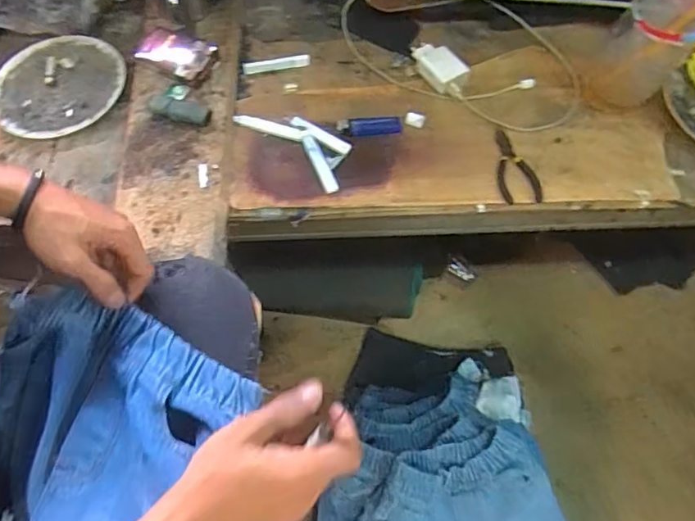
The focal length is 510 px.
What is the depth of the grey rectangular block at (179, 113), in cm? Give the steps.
Opposite edges: (148, 103), (211, 116)
Physical size across the line of sight ≈ 8.1 cm
Size in pixels = sqrt((211 - 148)^2 + (116 - 103)^2) = 64 px
Depth = focal length * physical size / size in pixels = 510 * 8.1 / 64 = 64.5 cm
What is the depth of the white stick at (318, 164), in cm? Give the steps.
Opposite edges: (305, 134), (334, 193)
Physical size across the line of sight ≈ 8.2 cm
Size in pixels = sqrt((334 - 305)^2 + (193 - 134)^2) = 66 px
Depth = focal length * physical size / size in pixels = 510 * 8.2 / 66 = 63.4 cm
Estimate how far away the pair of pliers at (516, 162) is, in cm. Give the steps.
Opposite edges: (506, 132), (534, 203)
Physical size across the line of sight ≈ 9.5 cm
Size in pixels = sqrt((534 - 506)^2 + (203 - 132)^2) = 76 px
Depth = focal length * physical size / size in pixels = 510 * 9.5 / 76 = 63.8 cm
